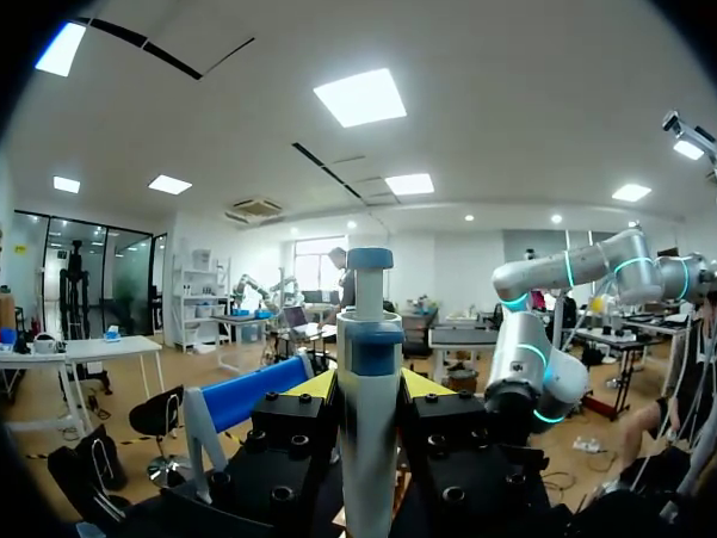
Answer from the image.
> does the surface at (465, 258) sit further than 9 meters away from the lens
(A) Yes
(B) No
B
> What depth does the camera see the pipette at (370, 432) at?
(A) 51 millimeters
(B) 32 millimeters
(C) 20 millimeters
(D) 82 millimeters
D
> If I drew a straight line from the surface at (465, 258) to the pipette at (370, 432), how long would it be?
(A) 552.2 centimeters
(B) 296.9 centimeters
A
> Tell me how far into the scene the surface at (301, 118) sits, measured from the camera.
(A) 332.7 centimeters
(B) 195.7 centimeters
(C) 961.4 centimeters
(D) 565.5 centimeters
B
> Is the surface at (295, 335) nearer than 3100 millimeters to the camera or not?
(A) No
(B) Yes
B
